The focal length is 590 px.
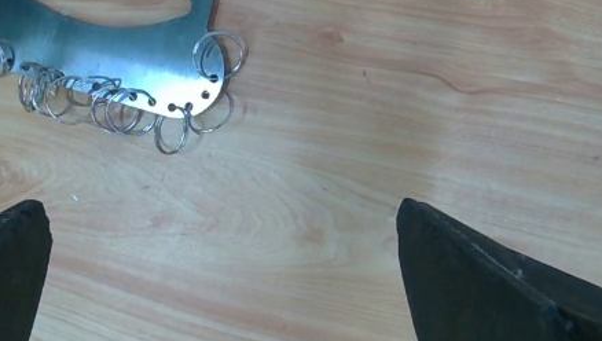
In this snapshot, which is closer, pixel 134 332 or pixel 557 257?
pixel 557 257

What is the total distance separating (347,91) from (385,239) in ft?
0.22

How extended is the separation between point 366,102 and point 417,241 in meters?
0.14

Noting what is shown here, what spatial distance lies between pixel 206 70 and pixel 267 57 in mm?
29

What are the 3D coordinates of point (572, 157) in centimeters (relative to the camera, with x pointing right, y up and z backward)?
(11.1, 0.6, -26.0)

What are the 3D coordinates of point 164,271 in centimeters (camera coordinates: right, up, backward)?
(-6.7, -4.9, -28.3)

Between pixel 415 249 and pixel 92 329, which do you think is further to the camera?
pixel 92 329

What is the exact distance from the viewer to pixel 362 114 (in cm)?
26.7

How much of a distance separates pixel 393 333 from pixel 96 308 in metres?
0.14

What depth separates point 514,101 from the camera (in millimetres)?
260

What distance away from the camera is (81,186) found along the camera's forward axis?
11.18 inches

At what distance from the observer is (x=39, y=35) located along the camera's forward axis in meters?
0.28

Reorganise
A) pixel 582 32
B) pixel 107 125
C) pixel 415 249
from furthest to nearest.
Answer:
pixel 107 125 → pixel 582 32 → pixel 415 249

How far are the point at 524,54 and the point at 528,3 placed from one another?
2.1 centimetres

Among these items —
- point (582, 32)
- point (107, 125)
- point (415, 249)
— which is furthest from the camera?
point (107, 125)

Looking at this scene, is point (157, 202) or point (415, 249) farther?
point (157, 202)

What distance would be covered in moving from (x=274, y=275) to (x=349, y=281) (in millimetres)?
34

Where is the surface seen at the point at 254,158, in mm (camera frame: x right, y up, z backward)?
(-22, 6, -274)

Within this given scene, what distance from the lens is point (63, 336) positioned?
0.29 metres

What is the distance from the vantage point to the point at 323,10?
264 millimetres

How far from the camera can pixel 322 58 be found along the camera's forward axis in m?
0.27

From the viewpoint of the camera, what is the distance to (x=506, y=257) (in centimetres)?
10.8

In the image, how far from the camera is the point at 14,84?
0.28m
